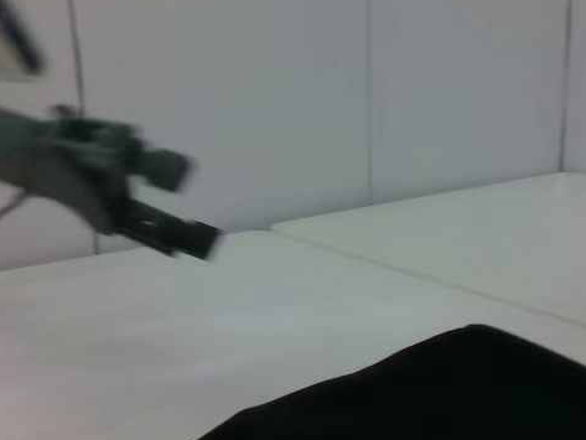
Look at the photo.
pixel [431, 211] camera distance (centimetres):
99.2
pixel [447, 103] observed depth (centimetres):
109.0
the black shirt near [455, 430] to pixel [447, 103] straight line (centimetres):
76.5
